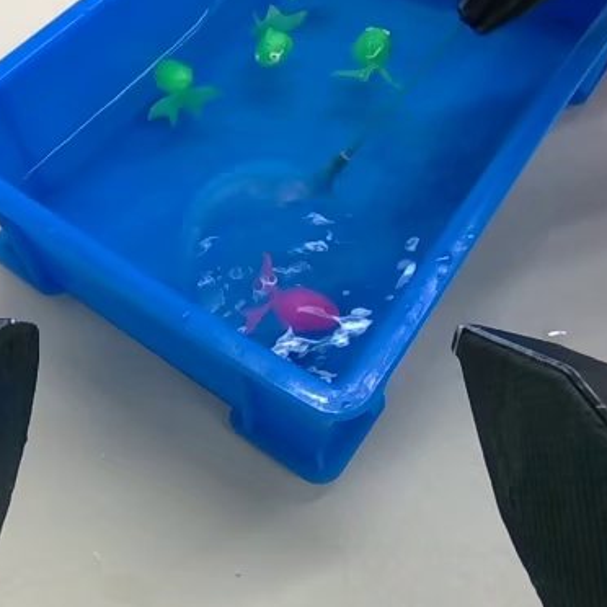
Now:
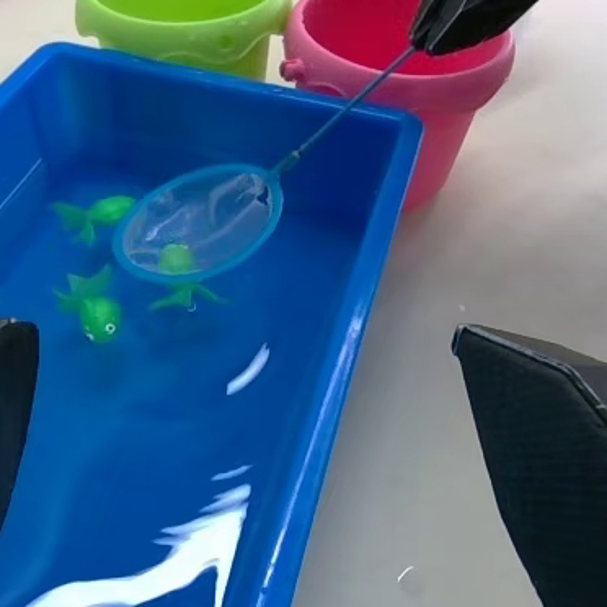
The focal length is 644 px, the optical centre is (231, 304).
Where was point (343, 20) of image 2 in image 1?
out of view
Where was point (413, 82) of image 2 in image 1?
out of view
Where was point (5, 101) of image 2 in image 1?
out of view
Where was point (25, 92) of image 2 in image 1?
out of view
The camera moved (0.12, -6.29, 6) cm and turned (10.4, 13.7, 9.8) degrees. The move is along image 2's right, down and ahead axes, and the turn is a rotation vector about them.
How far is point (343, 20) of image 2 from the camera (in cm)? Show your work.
In image 1: out of view, so can't triangulate
Estimated depth ≈ 31.3 cm
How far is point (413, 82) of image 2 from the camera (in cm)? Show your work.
In image 1: out of view, so can't triangulate
Estimated depth ≈ 24.7 cm
